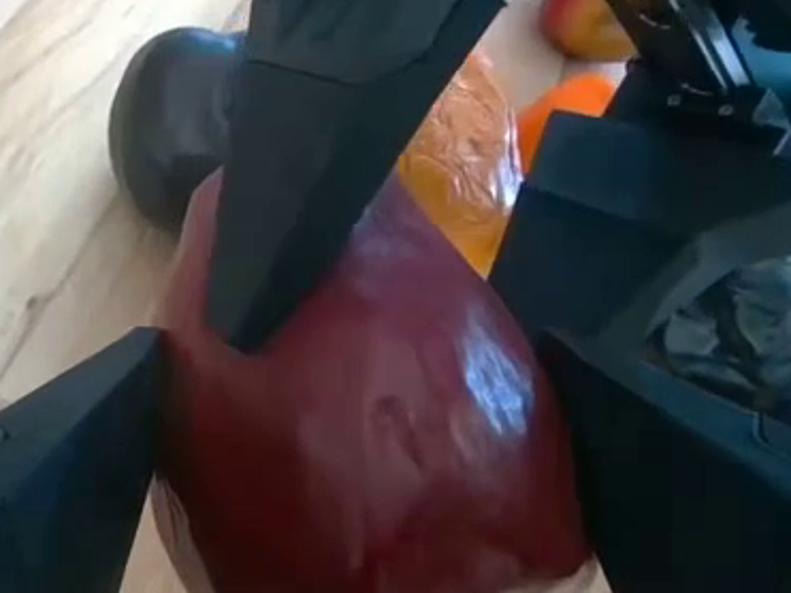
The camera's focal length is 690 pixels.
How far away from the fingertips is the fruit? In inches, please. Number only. 1.1
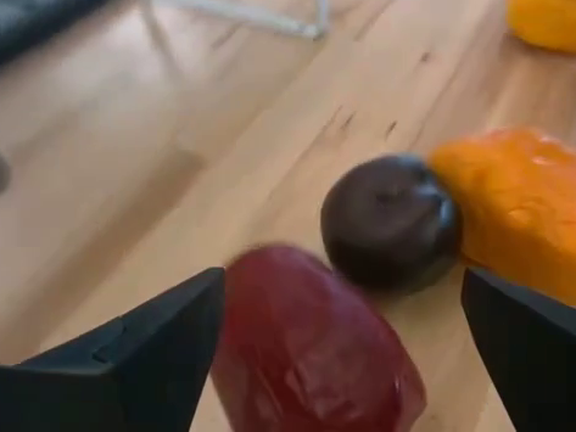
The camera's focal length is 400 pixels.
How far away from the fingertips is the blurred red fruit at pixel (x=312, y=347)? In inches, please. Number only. 0.9
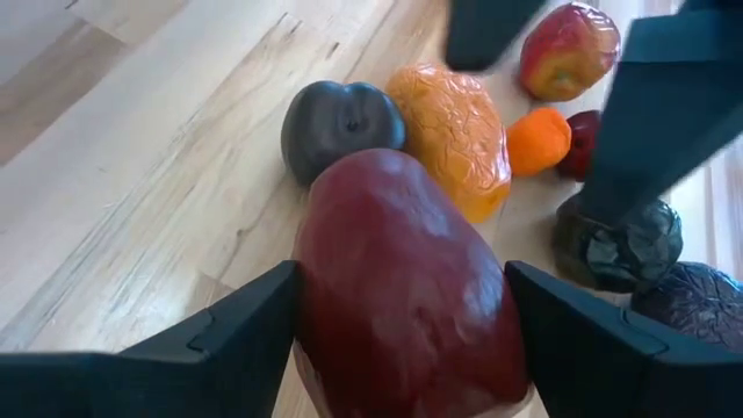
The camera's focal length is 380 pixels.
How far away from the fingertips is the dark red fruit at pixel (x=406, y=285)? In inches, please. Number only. 1.2
